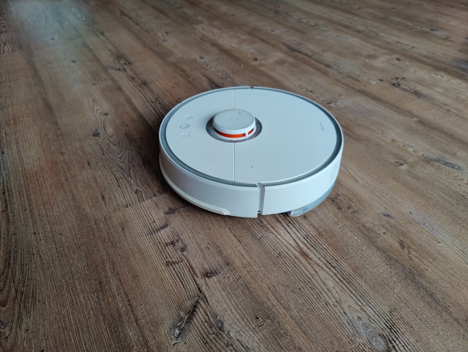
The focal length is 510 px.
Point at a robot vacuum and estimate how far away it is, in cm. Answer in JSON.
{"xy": [250, 151], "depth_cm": 96.5}
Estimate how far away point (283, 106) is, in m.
1.101
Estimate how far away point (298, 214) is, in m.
0.967
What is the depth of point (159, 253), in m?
0.912
